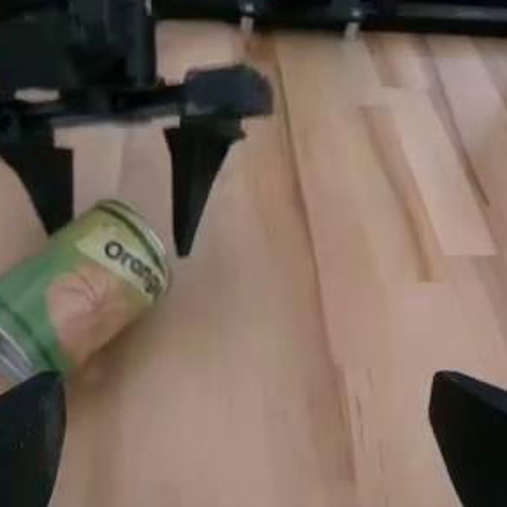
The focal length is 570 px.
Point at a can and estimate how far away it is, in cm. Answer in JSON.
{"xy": [64, 300], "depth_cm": 28.2}
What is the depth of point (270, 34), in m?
0.573
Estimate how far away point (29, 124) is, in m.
0.336
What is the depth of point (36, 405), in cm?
9.0
